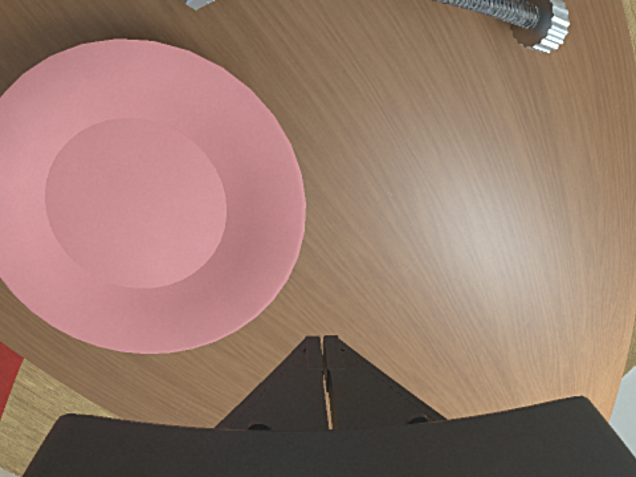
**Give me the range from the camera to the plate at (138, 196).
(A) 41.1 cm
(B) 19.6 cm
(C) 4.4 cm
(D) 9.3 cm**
B

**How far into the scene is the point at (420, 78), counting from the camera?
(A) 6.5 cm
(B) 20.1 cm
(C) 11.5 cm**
B

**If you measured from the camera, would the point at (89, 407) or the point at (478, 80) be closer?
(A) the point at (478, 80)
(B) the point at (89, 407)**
A

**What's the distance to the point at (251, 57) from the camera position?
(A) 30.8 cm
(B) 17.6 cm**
B

